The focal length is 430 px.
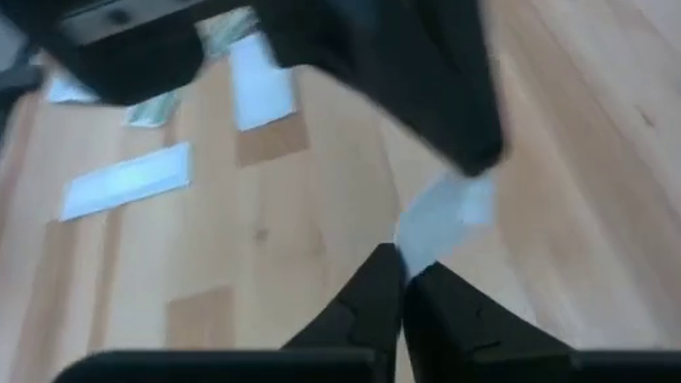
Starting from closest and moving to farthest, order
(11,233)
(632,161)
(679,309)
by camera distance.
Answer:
(679,309) → (632,161) → (11,233)

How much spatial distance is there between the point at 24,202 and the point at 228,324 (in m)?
0.169

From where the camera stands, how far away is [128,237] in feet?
0.799

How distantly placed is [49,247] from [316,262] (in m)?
0.160

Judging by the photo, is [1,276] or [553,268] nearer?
[553,268]

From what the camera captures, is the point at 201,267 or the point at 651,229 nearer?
the point at 651,229

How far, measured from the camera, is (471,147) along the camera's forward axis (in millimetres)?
91

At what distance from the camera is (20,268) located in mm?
249

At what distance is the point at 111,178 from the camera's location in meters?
0.269

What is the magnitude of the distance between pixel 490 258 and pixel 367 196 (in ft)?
0.222

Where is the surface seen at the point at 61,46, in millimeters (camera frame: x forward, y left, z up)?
(128, 81, 42)

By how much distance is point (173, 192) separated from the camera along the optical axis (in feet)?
0.829

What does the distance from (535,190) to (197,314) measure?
174 mm

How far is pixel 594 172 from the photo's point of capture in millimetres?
201

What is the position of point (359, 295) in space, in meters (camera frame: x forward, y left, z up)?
(0.077, -0.004, -0.019)

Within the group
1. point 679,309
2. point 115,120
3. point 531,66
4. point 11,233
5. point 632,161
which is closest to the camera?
point 679,309

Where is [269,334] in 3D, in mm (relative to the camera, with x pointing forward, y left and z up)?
(198, 32, -65)

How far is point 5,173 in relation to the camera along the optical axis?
0.958 ft

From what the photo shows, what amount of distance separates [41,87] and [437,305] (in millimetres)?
367

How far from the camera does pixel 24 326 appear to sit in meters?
0.229

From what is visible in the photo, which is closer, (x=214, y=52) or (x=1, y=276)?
(x=1, y=276)

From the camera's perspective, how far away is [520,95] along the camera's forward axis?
9.17 inches

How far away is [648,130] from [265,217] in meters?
0.200
